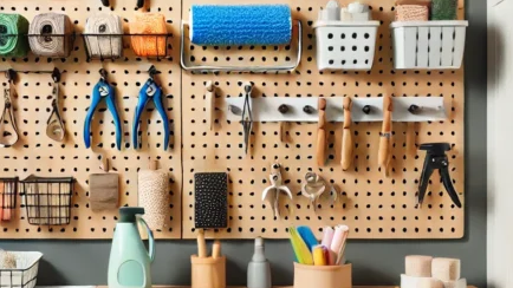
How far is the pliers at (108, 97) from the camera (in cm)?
239.8
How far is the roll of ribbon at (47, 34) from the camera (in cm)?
231.4
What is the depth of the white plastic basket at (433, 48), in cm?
228.1
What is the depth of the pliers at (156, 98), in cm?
240.4
